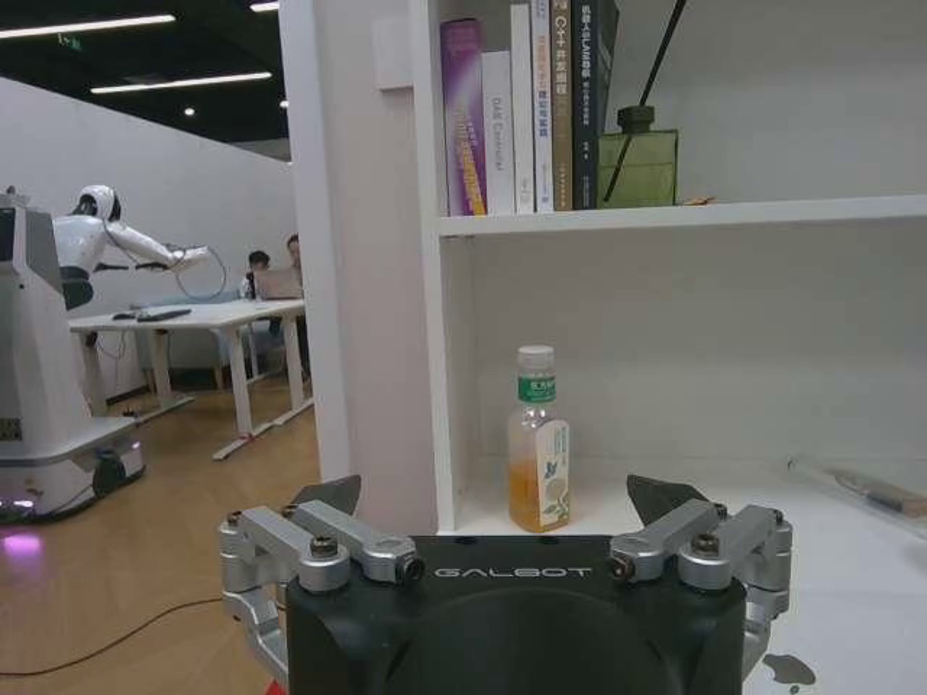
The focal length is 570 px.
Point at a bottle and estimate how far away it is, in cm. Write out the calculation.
Location: (539, 437)
Endpoints: (509, 438), (568, 438)
Size in pixels = 568 − 509 = 59 px
Physical size ≈ 6.5 cm
Depth = focal length × physical size / size in pixels = 570 × 6.5 / 59 = 62.8 cm
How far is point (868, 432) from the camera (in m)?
0.780
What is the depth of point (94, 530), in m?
2.286
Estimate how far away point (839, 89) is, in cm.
70.4
